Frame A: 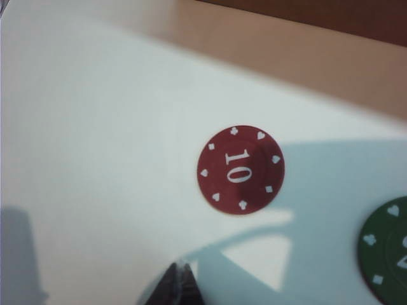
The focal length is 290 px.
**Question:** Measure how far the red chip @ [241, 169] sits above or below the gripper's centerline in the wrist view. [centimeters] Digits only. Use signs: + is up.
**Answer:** 1.0

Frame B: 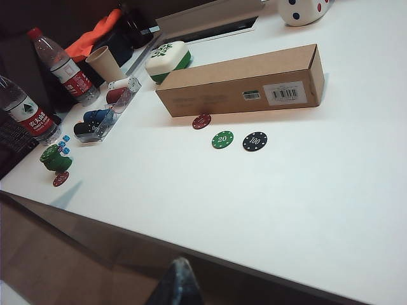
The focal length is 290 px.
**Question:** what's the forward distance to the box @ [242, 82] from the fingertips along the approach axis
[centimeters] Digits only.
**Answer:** 38.4

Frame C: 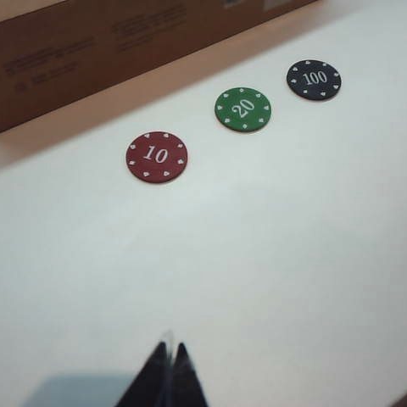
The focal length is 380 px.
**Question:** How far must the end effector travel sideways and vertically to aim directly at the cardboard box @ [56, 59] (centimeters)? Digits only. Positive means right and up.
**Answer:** -8.3, 4.3

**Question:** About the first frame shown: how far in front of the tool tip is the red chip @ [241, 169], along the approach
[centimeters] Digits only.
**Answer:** 4.0

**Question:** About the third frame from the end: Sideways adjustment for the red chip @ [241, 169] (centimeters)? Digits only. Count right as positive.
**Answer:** 2.3

